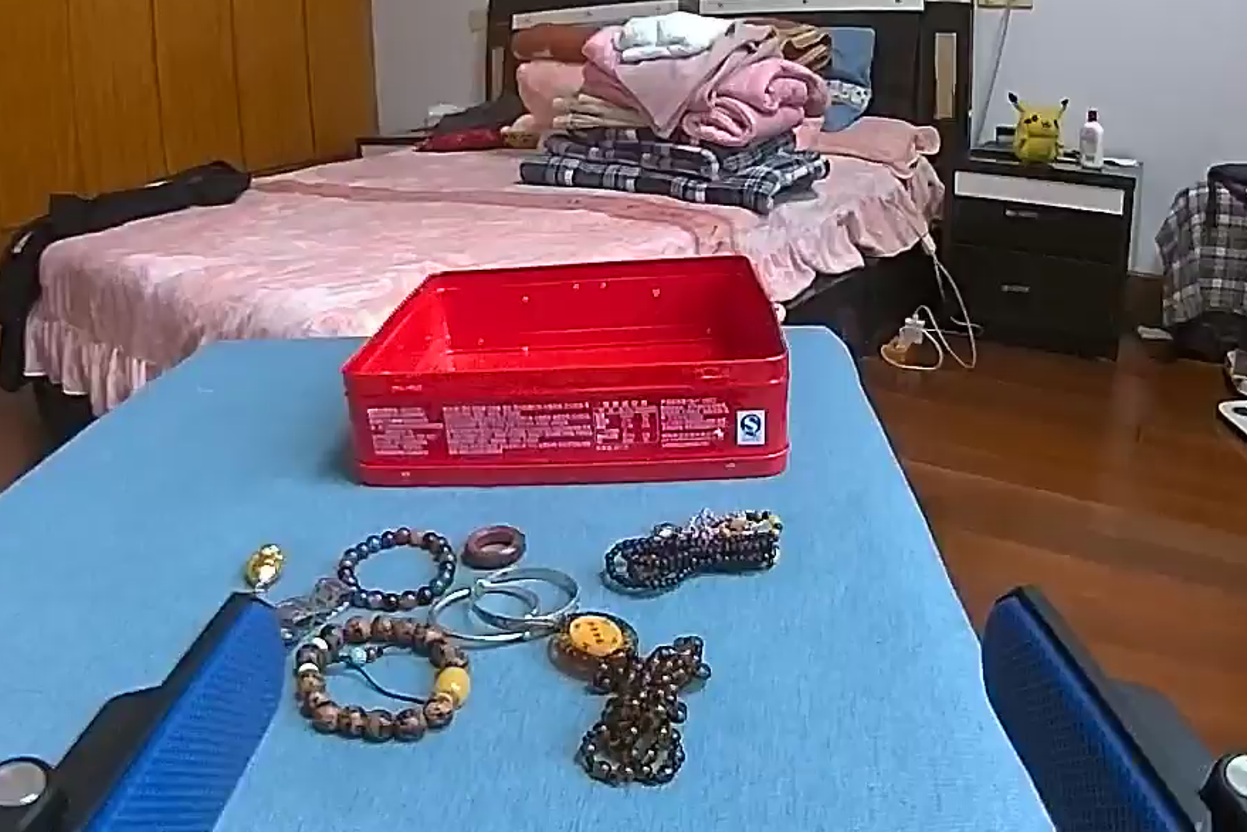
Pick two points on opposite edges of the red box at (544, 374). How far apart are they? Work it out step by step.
Real size ≈ 23.2 cm
Opposite edges: (345, 384), (786, 364)
Size in the image = √((786 - 345)² + (384 - 364)²) = 441 px
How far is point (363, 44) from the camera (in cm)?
378.2
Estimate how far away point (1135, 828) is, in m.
0.07
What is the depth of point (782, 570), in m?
0.38
